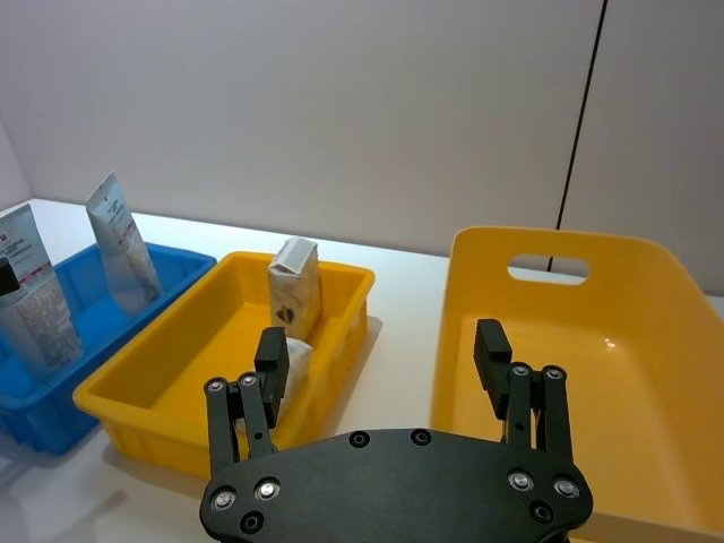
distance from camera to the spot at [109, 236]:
41.4 centimetres
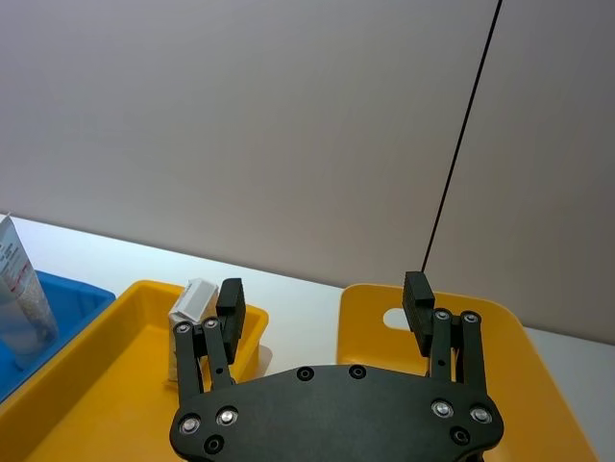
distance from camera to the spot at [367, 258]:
59.7 centimetres
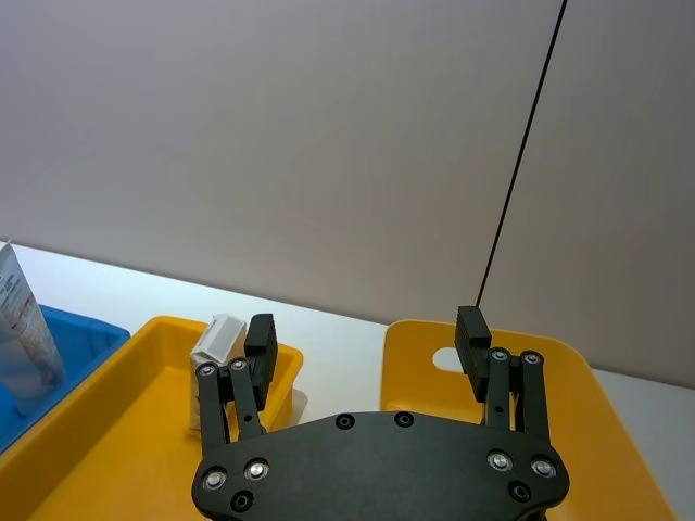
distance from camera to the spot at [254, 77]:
49.2 centimetres
